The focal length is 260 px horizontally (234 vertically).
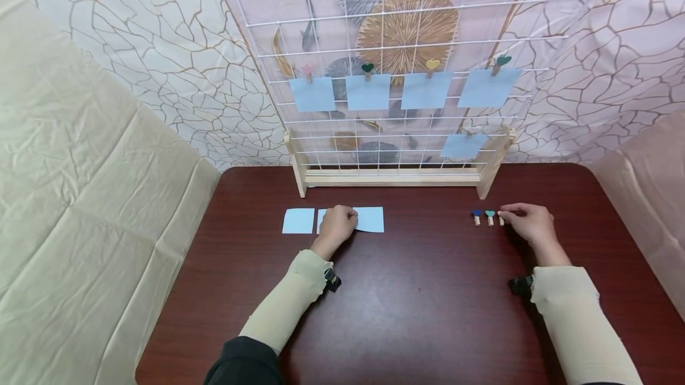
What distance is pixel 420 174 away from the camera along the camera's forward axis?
2.157 ft

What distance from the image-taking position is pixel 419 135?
1.927 ft

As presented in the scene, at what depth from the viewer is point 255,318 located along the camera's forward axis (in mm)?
428

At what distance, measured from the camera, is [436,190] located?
0.67 metres

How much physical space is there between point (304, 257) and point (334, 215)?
118 millimetres

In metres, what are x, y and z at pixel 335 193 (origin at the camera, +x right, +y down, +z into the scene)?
(-0.004, 0.006, 0.697)

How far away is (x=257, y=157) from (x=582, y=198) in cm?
79.7

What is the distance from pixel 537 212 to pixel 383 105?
1.277 ft

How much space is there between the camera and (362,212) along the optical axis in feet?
2.12

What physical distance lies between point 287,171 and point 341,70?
1.283ft

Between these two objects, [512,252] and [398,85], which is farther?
[512,252]

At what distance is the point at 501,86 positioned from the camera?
0.42 meters

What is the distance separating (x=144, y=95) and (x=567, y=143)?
0.92 metres

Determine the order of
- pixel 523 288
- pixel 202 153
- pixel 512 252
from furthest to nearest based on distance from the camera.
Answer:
pixel 202 153 → pixel 512 252 → pixel 523 288

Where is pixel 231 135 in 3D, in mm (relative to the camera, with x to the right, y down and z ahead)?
(-260, -156, 641)

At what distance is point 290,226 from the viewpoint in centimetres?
65.2

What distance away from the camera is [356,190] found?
2.295 feet

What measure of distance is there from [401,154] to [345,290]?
400 mm

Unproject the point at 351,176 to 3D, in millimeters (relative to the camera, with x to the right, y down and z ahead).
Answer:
(40, -45, 688)

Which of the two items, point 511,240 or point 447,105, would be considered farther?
point 511,240

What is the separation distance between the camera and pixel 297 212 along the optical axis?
2.215ft

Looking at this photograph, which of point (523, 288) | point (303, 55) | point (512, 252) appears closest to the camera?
point (303, 55)

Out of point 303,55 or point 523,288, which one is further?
point 523,288
